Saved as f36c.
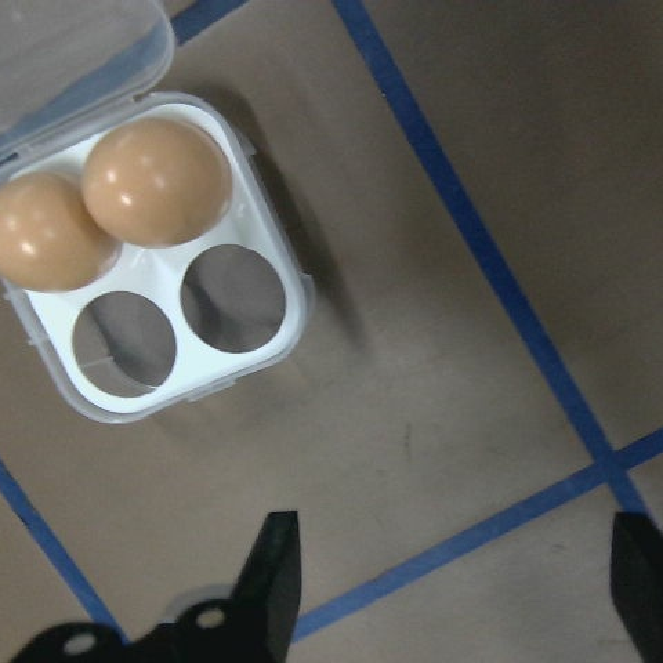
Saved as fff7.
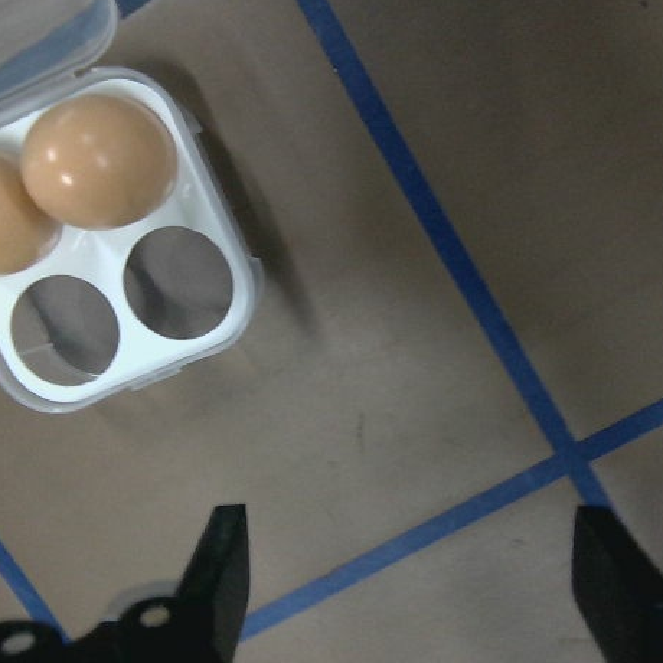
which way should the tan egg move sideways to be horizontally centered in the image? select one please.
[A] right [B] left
A
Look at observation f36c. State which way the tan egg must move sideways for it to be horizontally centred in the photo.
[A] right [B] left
A
